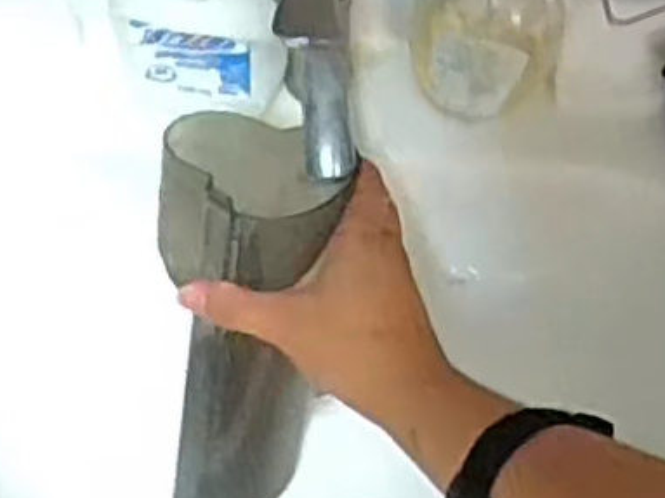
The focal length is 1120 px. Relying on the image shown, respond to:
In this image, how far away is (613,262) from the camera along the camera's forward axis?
30.47 inches

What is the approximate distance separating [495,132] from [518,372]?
17.6 cm

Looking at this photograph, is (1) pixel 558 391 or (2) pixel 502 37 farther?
(1) pixel 558 391

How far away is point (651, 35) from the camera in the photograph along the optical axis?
751 millimetres

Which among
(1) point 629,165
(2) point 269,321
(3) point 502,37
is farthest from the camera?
(1) point 629,165

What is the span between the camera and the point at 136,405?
31.40 inches

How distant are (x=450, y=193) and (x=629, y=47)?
0.160 metres

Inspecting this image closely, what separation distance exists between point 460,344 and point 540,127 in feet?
0.564

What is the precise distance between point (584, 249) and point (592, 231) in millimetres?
14

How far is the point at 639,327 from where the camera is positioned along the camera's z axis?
0.764 metres

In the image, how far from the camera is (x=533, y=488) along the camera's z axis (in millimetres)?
457

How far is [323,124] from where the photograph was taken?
2.102 ft

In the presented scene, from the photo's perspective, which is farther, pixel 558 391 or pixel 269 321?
pixel 558 391

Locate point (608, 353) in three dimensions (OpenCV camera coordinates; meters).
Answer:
(0.193, 0.073, 0.780)

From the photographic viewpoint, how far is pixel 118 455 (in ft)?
2.578

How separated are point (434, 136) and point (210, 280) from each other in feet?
0.886

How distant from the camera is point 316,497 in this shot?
78.0cm

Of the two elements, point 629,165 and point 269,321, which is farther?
point 629,165

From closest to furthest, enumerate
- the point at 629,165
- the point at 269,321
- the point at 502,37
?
the point at 269,321
the point at 502,37
the point at 629,165

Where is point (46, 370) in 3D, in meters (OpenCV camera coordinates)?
(-0.200, 0.085, 0.785)

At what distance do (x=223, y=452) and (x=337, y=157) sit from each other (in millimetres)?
201

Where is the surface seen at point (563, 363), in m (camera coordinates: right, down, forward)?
(0.166, 0.082, 0.802)

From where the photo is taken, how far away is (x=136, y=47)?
72.6cm
